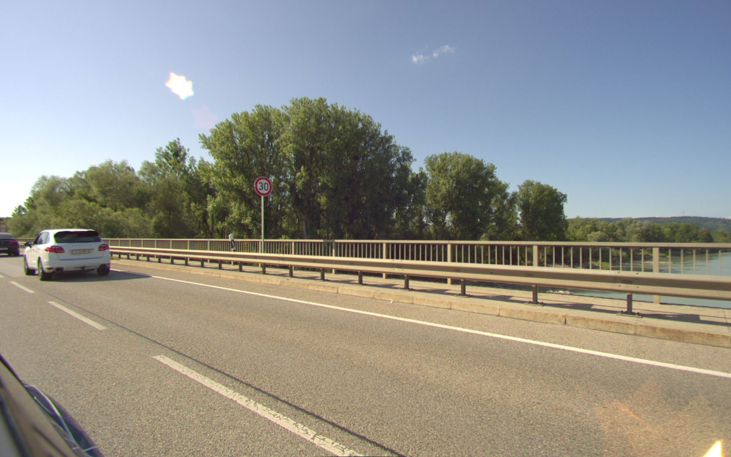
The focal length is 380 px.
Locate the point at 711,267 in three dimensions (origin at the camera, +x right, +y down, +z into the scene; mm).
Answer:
(5394, 606, 5824)

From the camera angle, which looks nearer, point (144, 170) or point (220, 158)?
point (144, 170)

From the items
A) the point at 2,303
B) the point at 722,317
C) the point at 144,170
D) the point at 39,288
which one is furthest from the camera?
the point at 144,170

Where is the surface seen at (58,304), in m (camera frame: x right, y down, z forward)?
(-6.54, 1.64, 8.25)

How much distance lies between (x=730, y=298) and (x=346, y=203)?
74.9m

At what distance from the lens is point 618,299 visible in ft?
21.9

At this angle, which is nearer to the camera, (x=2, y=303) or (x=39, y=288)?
(x=2, y=303)

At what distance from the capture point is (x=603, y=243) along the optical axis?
6775mm

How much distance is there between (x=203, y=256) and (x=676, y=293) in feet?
42.6

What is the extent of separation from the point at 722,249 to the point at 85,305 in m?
11.7

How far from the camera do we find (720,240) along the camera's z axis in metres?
5.74

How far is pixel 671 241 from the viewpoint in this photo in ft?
20.1

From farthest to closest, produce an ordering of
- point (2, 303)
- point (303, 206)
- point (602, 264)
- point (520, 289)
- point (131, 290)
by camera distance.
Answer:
1. point (303, 206)
2. point (131, 290)
3. point (2, 303)
4. point (520, 289)
5. point (602, 264)

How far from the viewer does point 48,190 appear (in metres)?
70.2

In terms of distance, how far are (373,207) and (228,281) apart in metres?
66.6

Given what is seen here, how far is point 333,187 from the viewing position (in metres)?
67.8

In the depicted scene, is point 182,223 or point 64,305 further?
point 182,223

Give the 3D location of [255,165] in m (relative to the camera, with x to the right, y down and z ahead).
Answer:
(-20.53, -11.85, 74.86)

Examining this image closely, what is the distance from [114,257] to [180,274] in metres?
2.18

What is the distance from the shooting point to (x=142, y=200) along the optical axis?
6049cm

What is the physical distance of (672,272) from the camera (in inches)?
198

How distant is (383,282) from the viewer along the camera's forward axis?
9.44 meters

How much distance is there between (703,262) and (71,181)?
93.8 meters
